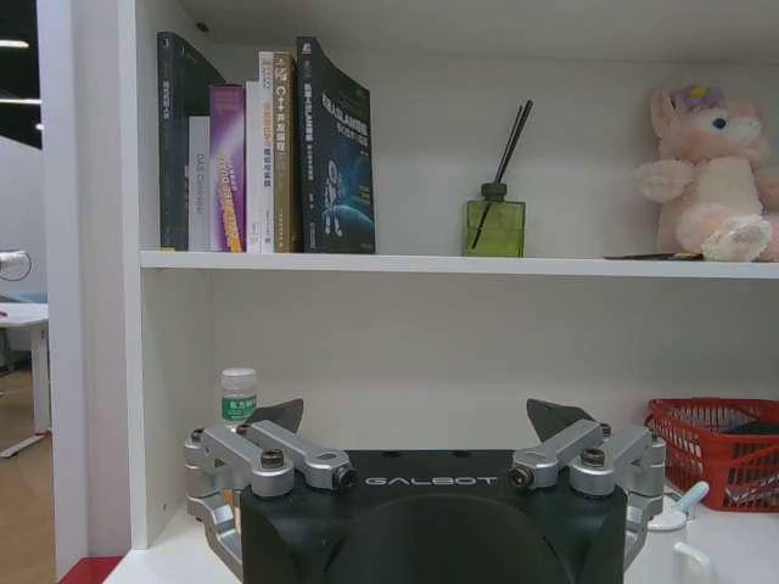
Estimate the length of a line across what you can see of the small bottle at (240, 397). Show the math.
Real size ≈ 3.9 cm
Edge pixels: (222, 397), (256, 397)
Size in pixels = 256 - 222 = 34 px
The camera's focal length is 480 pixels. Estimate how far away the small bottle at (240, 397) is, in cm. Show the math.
Distance from the camera = focal length · real size / size in pixels = 480 · 3.9 / 34 = 55.1 cm
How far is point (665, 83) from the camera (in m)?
0.759
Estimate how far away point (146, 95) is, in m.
0.529
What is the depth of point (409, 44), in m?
0.714
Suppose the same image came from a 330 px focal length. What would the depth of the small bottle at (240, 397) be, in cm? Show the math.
Distance from the camera = focal length · real size / size in pixels = 330 · 3.9 / 34 = 37.9 cm
